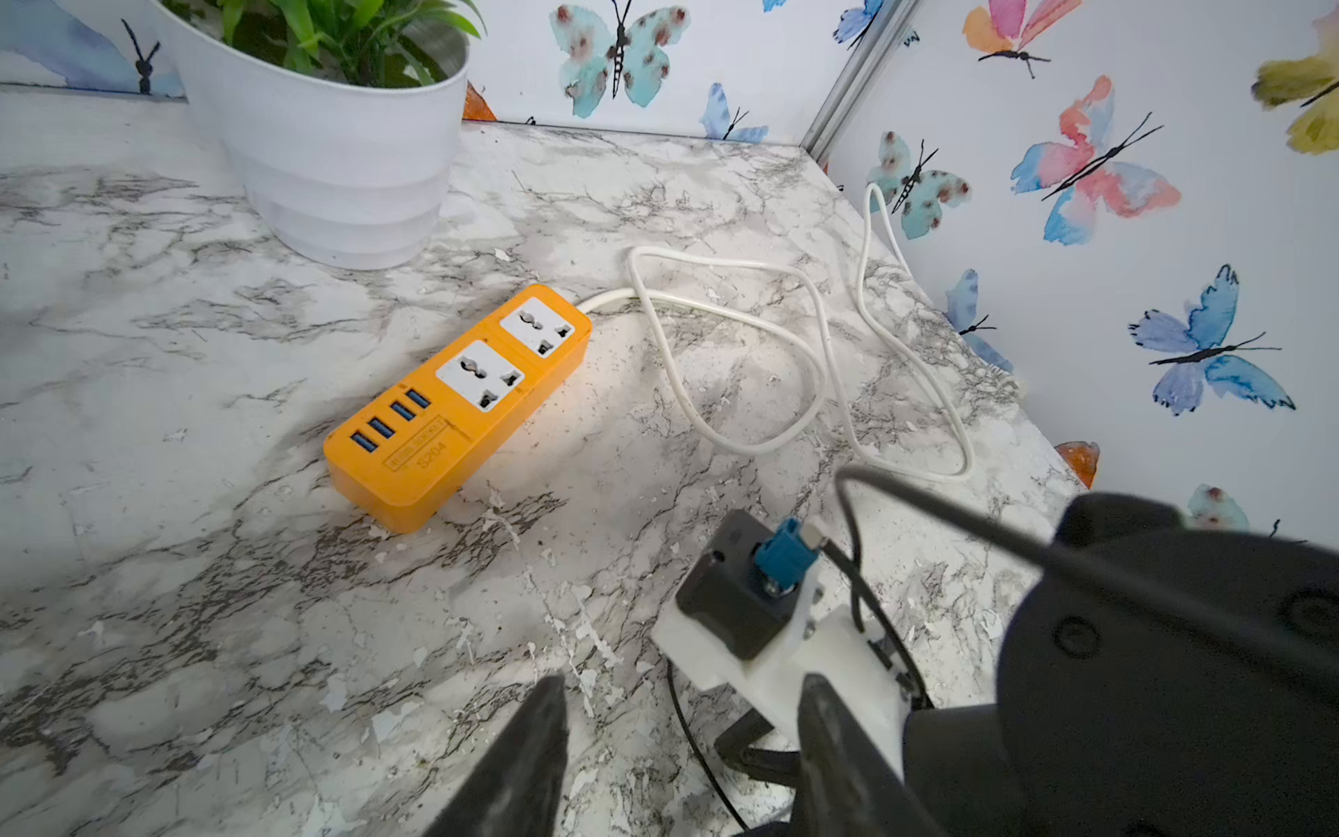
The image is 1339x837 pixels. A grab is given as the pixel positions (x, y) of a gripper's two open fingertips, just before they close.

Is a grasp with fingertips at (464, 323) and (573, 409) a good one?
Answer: Yes

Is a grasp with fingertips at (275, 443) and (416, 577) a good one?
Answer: No

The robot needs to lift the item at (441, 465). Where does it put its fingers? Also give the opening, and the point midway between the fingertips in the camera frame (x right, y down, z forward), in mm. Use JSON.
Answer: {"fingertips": [[385, 385], [531, 446]], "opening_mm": 82, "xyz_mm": [-121, -4, 263]}

